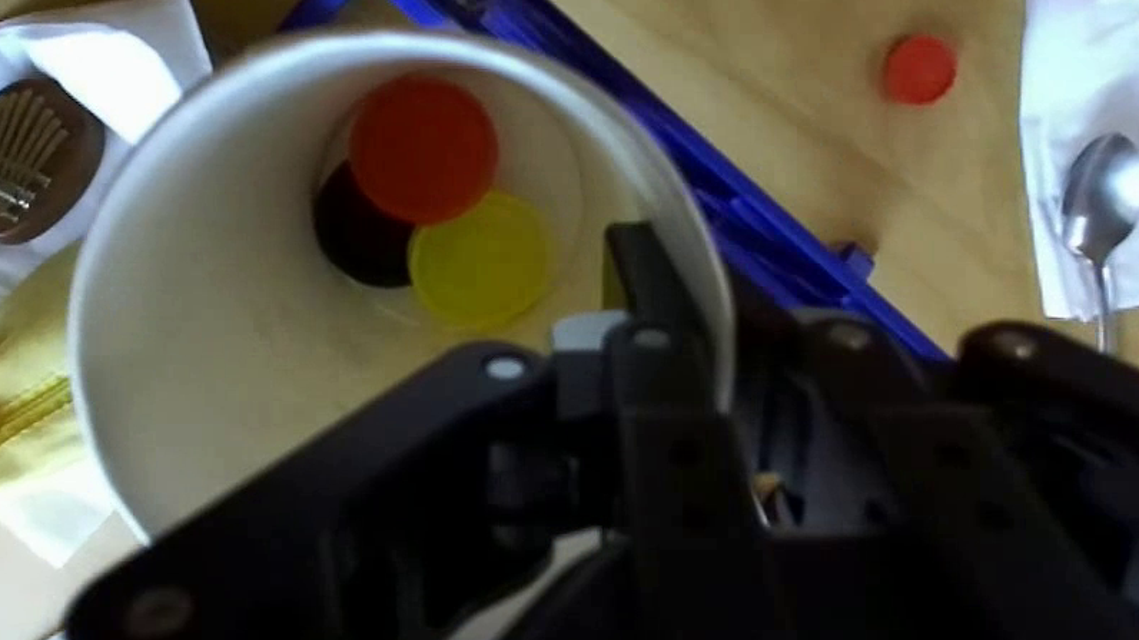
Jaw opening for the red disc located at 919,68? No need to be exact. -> 3 centimeters
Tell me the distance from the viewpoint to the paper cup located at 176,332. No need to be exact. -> 18 centimeters
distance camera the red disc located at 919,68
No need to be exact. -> 48 centimeters
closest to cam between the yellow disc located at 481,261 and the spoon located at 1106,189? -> the yellow disc
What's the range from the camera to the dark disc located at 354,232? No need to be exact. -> 23 centimeters
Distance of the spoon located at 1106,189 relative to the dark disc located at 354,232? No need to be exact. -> 40 centimeters
